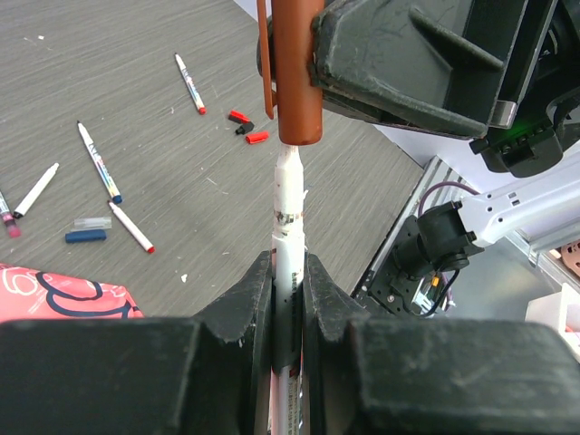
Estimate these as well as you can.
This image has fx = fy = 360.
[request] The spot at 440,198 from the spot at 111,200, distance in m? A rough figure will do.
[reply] 0.60 m
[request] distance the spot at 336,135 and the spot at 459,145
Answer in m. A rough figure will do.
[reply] 0.28 m
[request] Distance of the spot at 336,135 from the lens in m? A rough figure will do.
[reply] 0.69 m
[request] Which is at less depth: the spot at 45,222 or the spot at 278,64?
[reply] the spot at 278,64
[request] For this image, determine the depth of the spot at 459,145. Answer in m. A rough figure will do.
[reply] 0.75 m
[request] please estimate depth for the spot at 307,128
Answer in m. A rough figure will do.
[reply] 0.09 m
